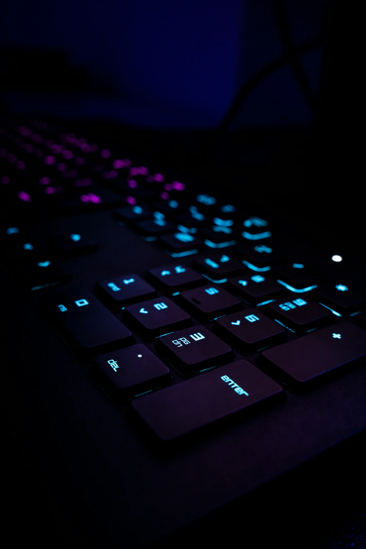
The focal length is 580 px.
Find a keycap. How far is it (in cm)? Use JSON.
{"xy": [206, 399], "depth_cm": 12.4}
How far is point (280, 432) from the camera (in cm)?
12.0
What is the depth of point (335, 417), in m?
0.12
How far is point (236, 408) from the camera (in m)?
0.12
